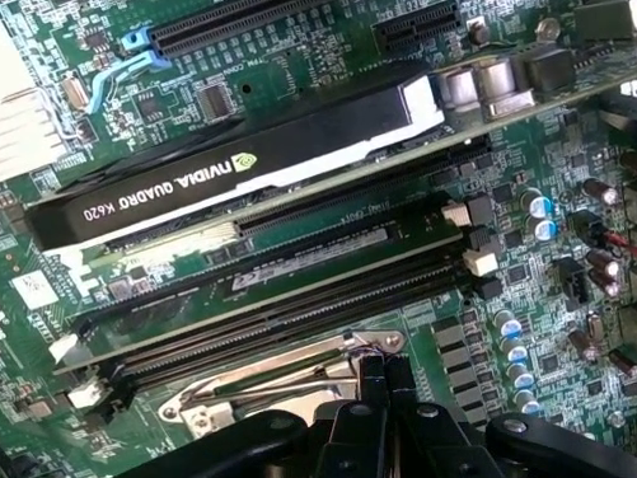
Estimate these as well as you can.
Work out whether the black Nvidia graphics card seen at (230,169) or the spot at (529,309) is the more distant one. the spot at (529,309)
